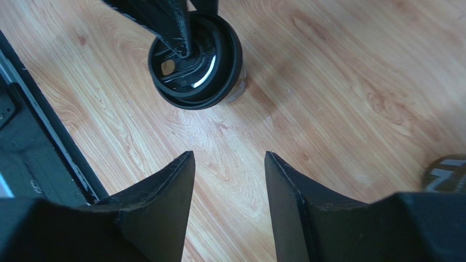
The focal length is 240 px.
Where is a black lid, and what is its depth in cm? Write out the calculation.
Location: (194, 79)
Endpoints: (159, 92), (234, 33)
Apparent span = √((234 - 159)² + (92 - 33)²) = 95 px
Real span ≈ 8.3 cm
Distance from the camera = focal length × real span / apparent span = 240 × 8.3 / 95 = 21.0 cm
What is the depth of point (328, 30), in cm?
26.9
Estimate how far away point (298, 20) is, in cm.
27.8
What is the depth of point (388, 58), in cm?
25.3
